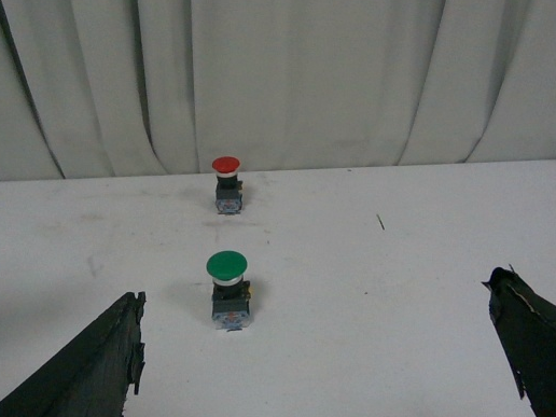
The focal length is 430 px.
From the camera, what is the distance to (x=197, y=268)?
51.4 cm

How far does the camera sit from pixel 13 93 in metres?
0.605

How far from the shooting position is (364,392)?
14.74 inches

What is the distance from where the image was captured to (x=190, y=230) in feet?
1.906

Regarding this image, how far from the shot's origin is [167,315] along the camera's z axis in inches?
17.74

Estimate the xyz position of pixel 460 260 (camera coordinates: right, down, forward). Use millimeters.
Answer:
(220, 62, 523)

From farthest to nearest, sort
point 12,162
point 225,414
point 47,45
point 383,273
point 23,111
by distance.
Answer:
point 12,162, point 23,111, point 47,45, point 383,273, point 225,414

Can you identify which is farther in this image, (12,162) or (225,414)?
(12,162)

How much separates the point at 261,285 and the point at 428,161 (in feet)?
1.300

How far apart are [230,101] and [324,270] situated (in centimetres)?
29.2

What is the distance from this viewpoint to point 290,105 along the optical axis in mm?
644

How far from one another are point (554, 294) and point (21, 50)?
72.5cm

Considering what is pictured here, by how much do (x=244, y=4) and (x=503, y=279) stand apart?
1.787 feet

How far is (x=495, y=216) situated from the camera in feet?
1.977

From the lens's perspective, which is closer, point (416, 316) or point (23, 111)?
point (416, 316)

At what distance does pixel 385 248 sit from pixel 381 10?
1.022 feet

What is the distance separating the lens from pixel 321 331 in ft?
1.415

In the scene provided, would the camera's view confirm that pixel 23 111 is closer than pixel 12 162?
Yes

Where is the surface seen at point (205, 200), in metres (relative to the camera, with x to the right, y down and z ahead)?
(-0.109, -0.011, 0.642)

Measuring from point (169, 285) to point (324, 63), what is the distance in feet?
1.210

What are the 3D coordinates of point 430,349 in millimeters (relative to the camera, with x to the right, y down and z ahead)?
(144, 134, 413)

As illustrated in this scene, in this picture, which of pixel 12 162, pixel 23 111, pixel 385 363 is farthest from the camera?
pixel 12 162

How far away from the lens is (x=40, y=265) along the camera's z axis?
0.522 meters
